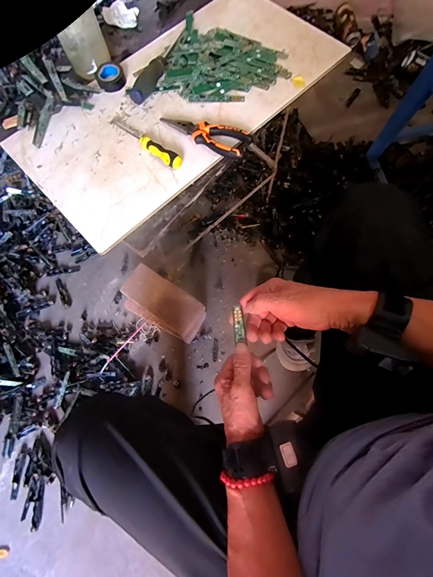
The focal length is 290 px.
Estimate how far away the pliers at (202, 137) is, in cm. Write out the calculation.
Edges: (159, 119), (252, 143)
True size across the line of sight ≈ 15.8 cm
Apparent size = √((252 − 159)² + (143 − 119)²) = 96 px
Distance = focal length × true size ÷ apparent size = 290 × 15.8 ÷ 96 = 47.7 cm
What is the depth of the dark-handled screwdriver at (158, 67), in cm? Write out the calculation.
Edges: (183, 30), (133, 102)
True size across the line of sight ≈ 15.7 cm
Apparent size = √((183 − 133)² + (102 − 30)²) = 88 px
Distance = focal length × true size ÷ apparent size = 290 × 15.7 ÷ 88 = 51.7 cm
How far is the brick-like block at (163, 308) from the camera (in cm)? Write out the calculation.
Edges: (126, 280), (200, 328)
True size across the line of sight ≈ 25.0 cm
Apparent size = √((200 − 126)² + (328 − 280)²) = 88 px
Distance = focal length × true size ÷ apparent size = 290 × 25.0 ÷ 88 = 82.4 cm
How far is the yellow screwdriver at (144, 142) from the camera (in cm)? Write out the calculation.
Edges: (111, 121), (181, 165)
True size across the line of sight ≈ 13.5 cm
Apparent size = √((181 − 111)² + (165 − 121)²) = 83 px
Distance = focal length × true size ÷ apparent size = 290 × 13.5 ÷ 83 = 47.2 cm
